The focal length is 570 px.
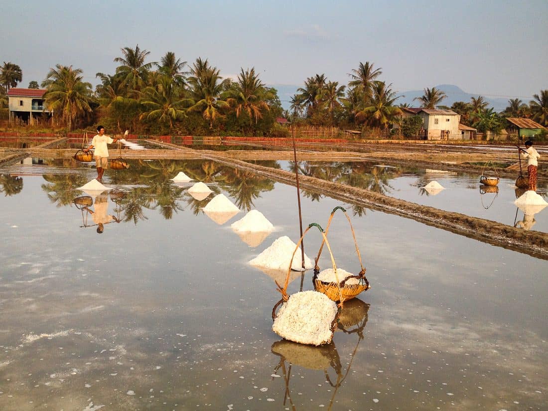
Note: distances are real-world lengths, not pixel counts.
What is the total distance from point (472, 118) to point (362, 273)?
60362 mm

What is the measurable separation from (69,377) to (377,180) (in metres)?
11.3

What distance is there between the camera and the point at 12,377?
8.86 ft

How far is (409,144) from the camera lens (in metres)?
39.9

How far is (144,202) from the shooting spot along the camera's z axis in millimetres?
8688

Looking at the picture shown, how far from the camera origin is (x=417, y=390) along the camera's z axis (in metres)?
2.70

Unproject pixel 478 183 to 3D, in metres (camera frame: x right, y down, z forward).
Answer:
(4.66, -0.50, 12.96)

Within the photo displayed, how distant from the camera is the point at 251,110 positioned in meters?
41.5

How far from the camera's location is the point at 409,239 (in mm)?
6254

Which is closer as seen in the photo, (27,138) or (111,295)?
(111,295)

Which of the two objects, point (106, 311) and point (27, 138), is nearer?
point (106, 311)

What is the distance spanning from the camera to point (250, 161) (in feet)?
64.7

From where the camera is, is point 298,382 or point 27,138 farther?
point 27,138

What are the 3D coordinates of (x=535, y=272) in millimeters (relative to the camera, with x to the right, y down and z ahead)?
(2284, 588, 4973)

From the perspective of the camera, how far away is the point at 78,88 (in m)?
42.5

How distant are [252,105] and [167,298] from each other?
38.0 meters

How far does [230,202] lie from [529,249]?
4.03 metres

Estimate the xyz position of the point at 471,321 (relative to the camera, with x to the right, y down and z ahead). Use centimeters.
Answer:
(127, 75, 365)

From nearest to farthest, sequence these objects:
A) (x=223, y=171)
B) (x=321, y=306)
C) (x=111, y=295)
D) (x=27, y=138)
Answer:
(x=321, y=306) < (x=111, y=295) < (x=223, y=171) < (x=27, y=138)

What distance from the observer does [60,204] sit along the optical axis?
8211 millimetres

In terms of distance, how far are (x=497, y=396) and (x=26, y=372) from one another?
2.25 metres

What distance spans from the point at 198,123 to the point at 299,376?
38765 mm

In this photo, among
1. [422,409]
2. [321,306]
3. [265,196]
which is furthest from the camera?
[265,196]
